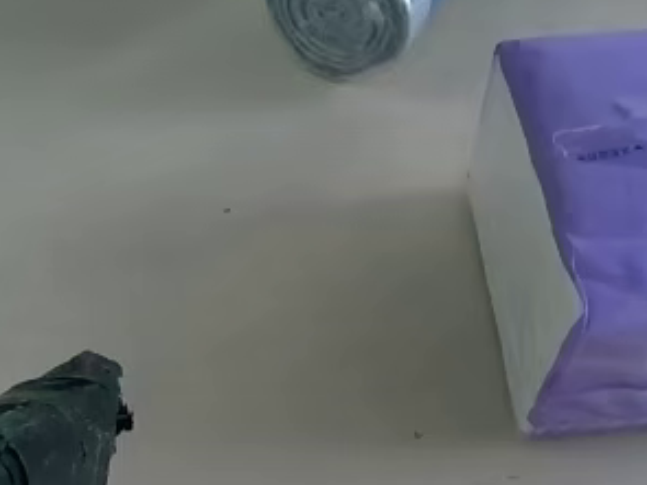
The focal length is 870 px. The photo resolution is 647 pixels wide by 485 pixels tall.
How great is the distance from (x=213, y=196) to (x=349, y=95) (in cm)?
6.6

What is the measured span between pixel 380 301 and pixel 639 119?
86 mm

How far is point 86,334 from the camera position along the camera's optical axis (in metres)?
0.246

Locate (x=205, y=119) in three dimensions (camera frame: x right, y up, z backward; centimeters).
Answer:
(-4.1, 4.1, -30.3)

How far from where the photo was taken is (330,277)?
26.0 cm

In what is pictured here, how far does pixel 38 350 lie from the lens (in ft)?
0.799

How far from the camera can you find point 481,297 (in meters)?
0.256

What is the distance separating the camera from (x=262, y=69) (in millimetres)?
320

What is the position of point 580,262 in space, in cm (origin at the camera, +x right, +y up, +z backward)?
(5.7, -0.5, -19.2)

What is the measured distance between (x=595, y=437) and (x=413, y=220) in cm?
8.7

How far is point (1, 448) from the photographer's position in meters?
0.071

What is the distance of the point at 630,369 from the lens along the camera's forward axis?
0.670 ft

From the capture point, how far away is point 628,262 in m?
0.192

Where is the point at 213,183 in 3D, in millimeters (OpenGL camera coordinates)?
(-35, 19, -284)

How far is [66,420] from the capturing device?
0.266 feet
